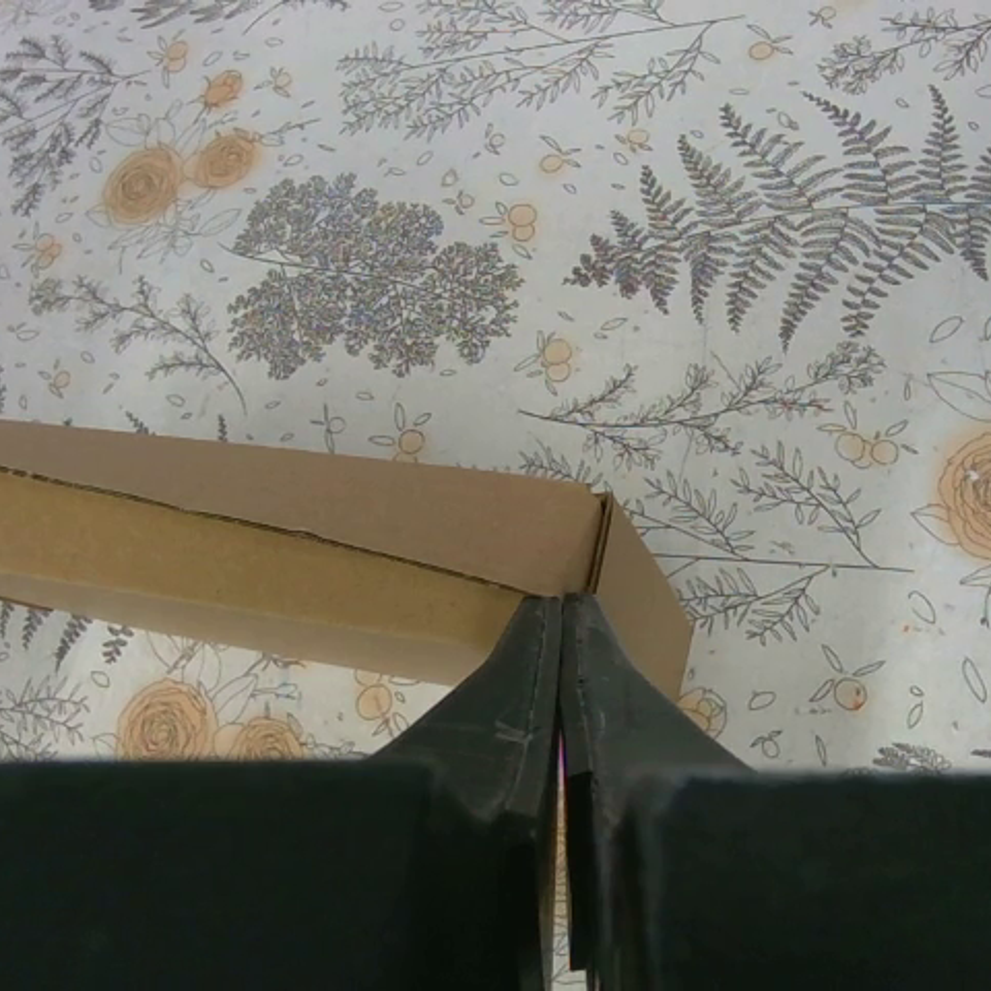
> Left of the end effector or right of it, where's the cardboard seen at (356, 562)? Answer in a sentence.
In this image, the cardboard seen at (356, 562) sits on the gripper's left.
